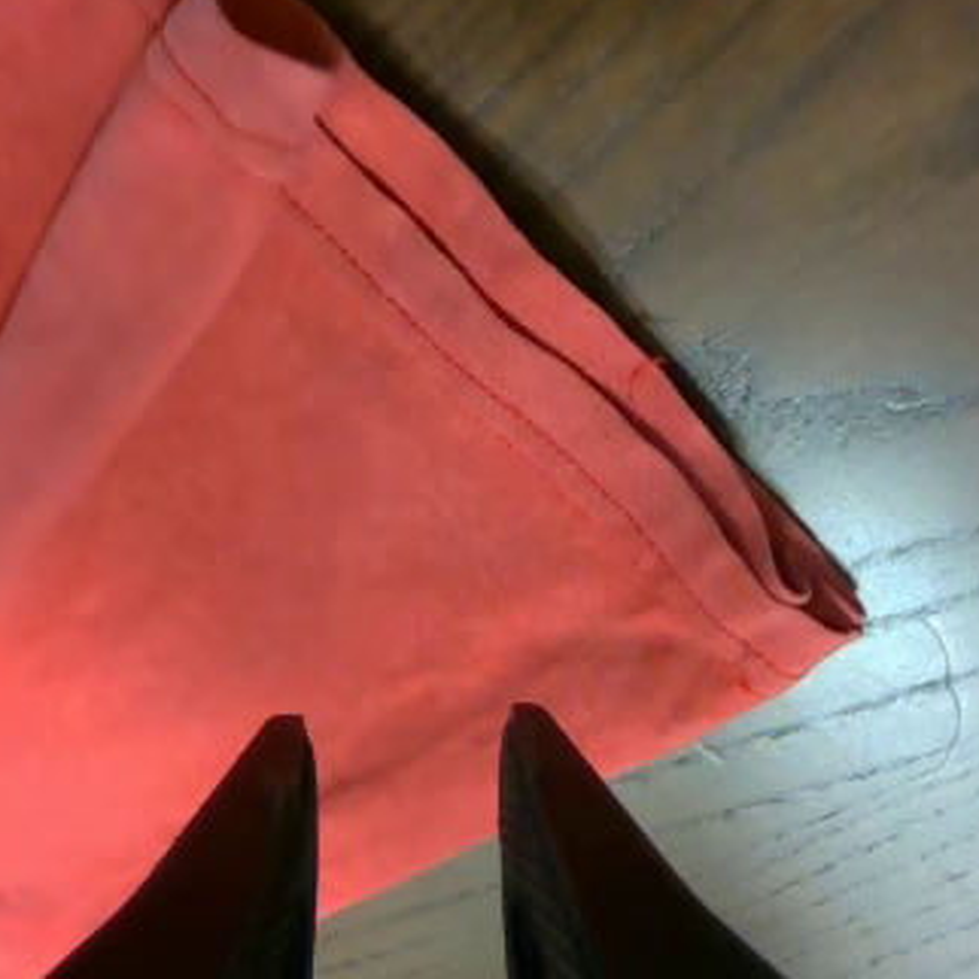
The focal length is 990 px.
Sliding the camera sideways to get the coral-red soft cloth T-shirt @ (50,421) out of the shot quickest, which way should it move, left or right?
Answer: right
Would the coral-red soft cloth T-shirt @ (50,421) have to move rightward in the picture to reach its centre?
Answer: yes
